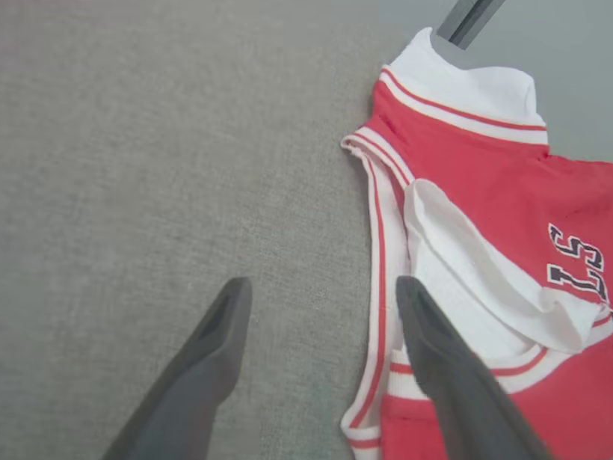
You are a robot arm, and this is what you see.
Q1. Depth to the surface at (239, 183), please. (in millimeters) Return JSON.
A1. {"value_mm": 175}

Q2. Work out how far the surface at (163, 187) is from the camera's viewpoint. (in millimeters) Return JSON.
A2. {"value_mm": 161}

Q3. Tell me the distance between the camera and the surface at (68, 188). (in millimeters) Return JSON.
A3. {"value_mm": 147}

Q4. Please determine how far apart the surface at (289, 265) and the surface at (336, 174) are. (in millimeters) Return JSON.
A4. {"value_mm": 62}

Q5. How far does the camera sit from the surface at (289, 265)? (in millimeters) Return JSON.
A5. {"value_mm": 165}

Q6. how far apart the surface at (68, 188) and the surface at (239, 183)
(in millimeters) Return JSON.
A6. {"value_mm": 67}

